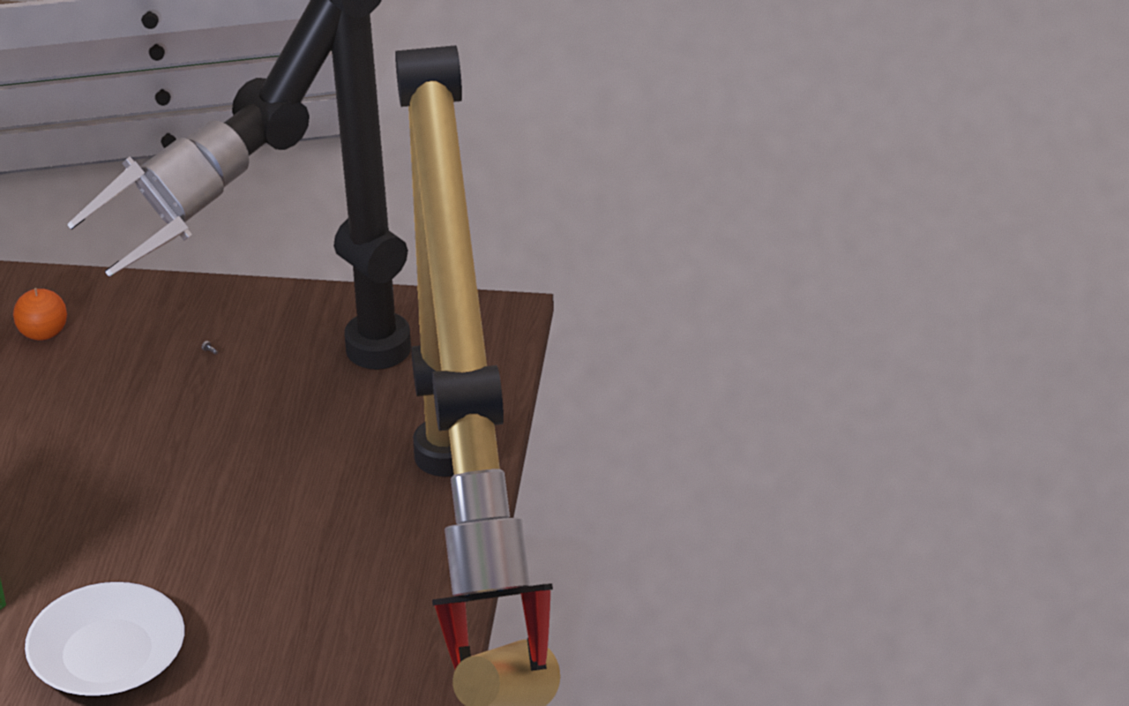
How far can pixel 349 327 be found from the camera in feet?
9.839

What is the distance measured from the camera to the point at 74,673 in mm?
2608

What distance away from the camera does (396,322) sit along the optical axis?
3.006 metres

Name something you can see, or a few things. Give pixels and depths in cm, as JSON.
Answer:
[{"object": "cup", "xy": [505, 678], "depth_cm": 227.8}]

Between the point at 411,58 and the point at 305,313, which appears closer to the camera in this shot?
the point at 411,58

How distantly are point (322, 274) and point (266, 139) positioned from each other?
1.430 m

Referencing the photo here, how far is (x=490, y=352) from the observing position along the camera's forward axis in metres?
3.015

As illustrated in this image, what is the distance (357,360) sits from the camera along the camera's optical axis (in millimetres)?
2988

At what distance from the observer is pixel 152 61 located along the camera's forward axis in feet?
14.217

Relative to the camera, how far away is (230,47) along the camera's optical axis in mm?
4343

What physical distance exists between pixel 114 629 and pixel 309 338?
51.9cm

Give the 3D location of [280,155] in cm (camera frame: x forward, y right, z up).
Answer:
(446.7, -50.2, 34.8)

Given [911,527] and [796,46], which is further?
[796,46]

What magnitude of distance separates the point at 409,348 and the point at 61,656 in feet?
1.971

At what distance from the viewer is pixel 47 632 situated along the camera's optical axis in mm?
2640

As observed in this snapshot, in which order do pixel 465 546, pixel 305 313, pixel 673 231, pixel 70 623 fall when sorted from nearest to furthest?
1. pixel 465 546
2. pixel 70 623
3. pixel 305 313
4. pixel 673 231

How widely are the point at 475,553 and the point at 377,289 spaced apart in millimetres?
691

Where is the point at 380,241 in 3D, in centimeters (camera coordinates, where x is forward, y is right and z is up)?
(288.5, -21.0, 12.7)
